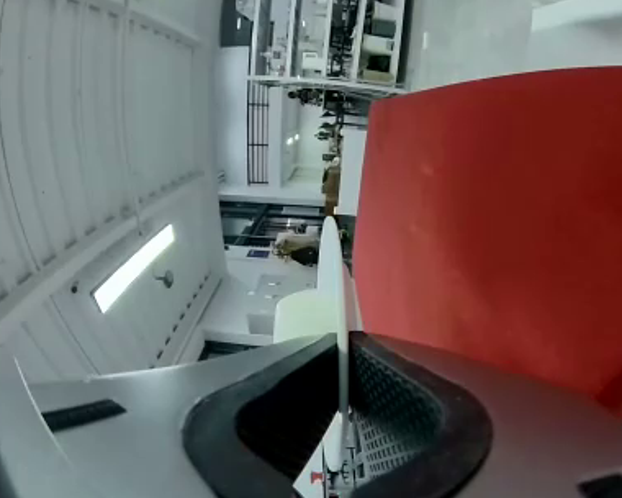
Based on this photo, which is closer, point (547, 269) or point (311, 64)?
point (547, 269)

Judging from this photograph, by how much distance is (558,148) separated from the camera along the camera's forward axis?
0.291ft

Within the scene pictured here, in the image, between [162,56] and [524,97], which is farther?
[162,56]

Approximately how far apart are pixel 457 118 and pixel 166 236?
2.80 m

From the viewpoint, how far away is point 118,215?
84.89 inches

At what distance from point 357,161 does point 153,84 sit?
9.170ft

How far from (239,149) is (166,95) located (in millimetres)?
3901

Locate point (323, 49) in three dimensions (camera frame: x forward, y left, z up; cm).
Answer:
(233.4, -7.8, 231.0)

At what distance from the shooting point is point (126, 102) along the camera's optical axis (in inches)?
74.76

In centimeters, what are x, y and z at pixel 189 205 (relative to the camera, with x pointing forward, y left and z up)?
(351.8, 183.0, 60.8)

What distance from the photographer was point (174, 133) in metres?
2.88

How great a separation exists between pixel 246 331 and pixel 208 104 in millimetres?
3368

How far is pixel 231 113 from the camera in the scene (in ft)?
19.42

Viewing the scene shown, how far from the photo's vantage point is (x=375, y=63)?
237.0cm

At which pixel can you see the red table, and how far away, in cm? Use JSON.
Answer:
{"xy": [555, 225], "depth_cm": 9.8}

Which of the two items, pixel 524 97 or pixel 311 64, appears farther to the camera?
pixel 311 64

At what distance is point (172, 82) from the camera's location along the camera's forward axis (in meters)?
2.54

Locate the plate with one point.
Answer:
(334, 290)

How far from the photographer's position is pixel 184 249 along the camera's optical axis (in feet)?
11.67
